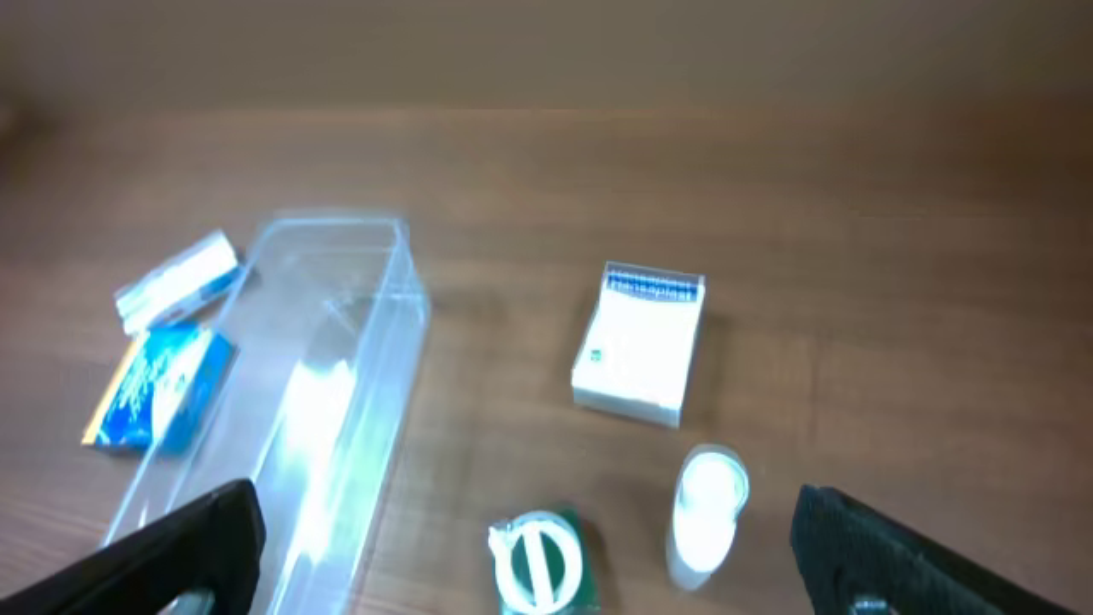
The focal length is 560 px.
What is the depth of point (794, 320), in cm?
44.4
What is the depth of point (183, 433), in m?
0.47
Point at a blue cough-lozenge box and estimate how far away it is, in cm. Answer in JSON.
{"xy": [157, 398], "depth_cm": 46.6}
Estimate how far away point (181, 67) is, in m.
0.70
